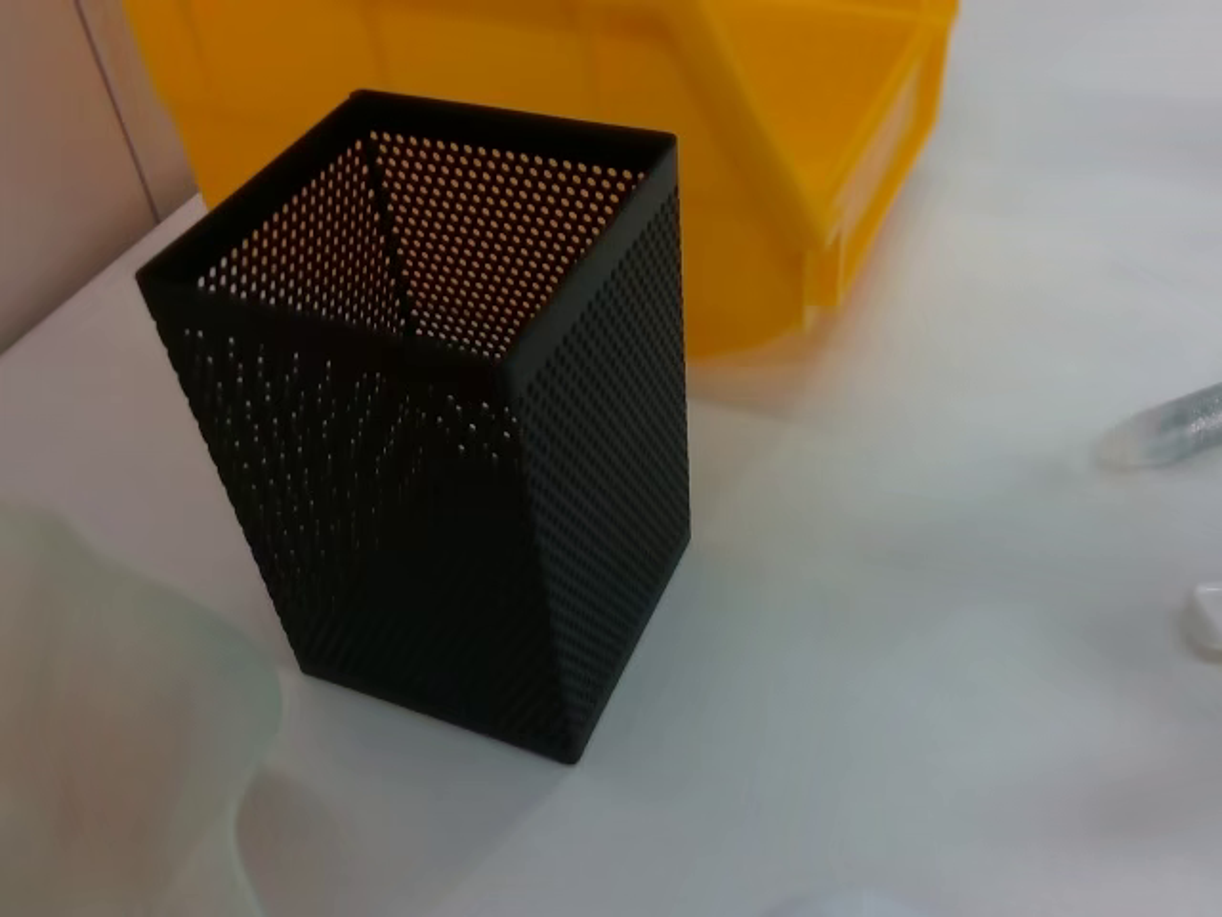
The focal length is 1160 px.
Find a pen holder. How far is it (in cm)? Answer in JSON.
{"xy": [442, 480], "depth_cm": 19.7}
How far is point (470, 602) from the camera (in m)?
0.219
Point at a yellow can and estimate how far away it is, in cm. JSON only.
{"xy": [764, 115], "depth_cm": 26.5}
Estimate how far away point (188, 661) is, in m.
0.218
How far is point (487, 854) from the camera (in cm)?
23.4
